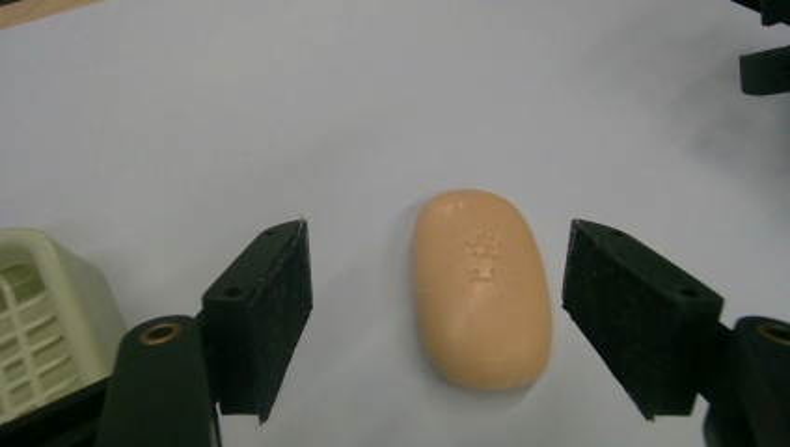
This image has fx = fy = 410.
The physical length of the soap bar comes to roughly 8.9cm.
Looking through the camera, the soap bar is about 16.4cm away.
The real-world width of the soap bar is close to 5.5cm.
